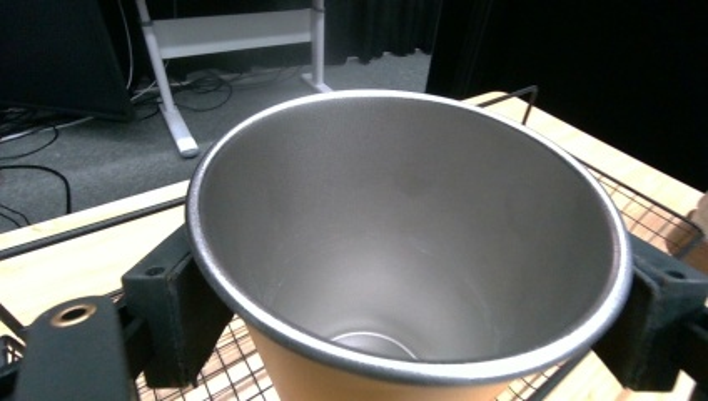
Identify whichever of the spot at pixel column 97, row 189 and the spot at pixel column 92, row 121 lies farther from the camera. -> the spot at pixel column 92, row 121
Identify whichever of the spot at pixel column 2, row 122 and the metal cup at column 401, row 251 lies farther from the camera. -> the spot at pixel column 2, row 122
Identify whichever of the spot at pixel column 236, row 169 and the spot at pixel column 450, row 29 lies farther from the camera. -> the spot at pixel column 450, row 29
Identify whichever of the spot at pixel column 147, row 109 and the spot at pixel column 50, row 151 lies farther from the camera. -> the spot at pixel column 147, row 109
